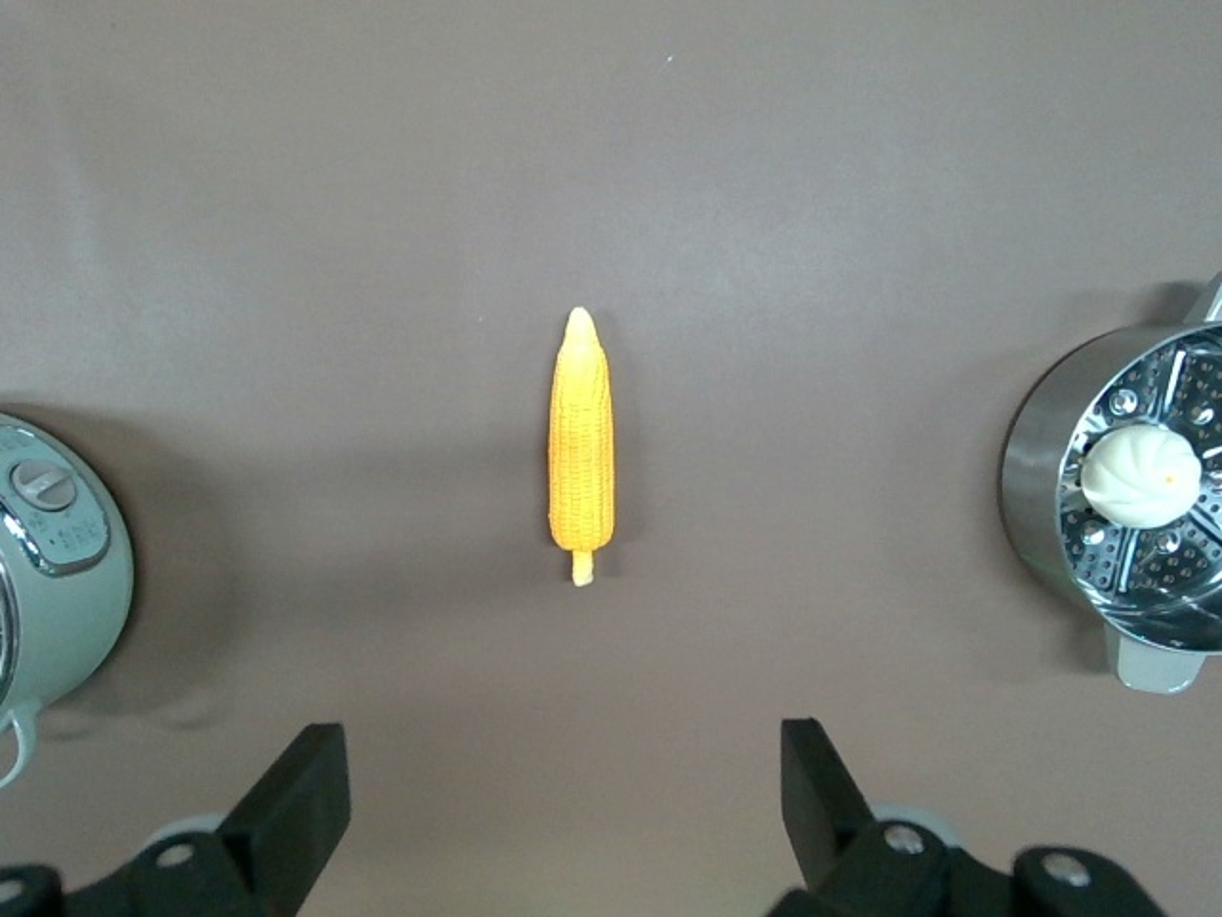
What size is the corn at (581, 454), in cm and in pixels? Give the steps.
True span ≈ 21.0 cm
Edges: (581, 308), (581, 585)
Apparent span = 585 - 308 = 277 px
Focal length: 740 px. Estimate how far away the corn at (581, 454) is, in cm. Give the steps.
Depth = focal length × true span / apparent span = 740 × 21.0 / 277 = 56.1 cm
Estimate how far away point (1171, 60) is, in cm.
52.7
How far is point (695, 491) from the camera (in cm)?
58.4
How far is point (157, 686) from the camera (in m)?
0.62
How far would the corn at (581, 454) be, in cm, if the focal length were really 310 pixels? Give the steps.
Depth = focal length × true span / apparent span = 310 × 21.0 / 277 = 23.5 cm
